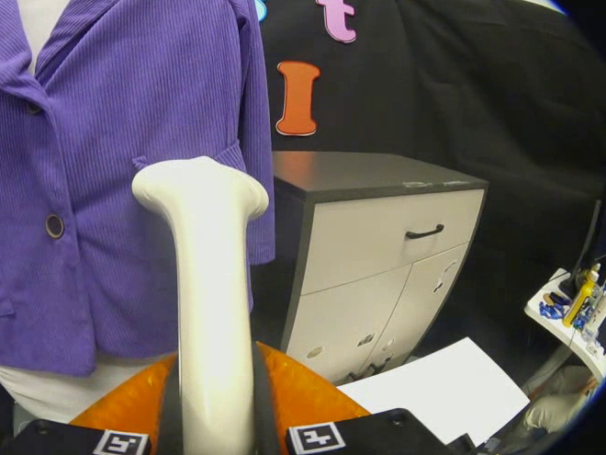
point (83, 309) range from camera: 8.7 in
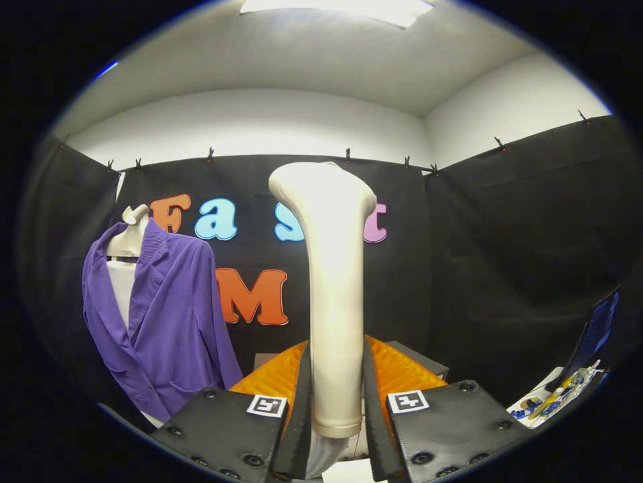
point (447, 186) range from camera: 47.6 in
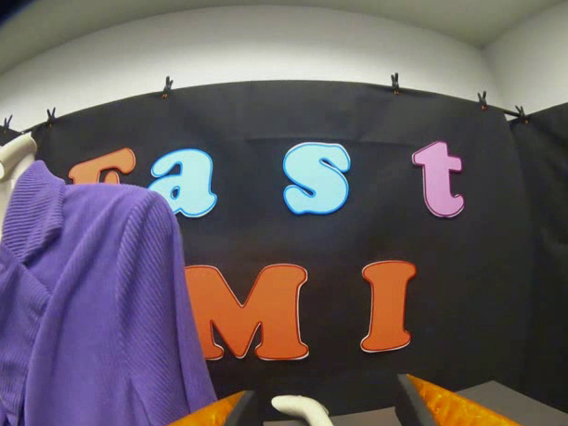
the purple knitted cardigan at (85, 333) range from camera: 6.7 in
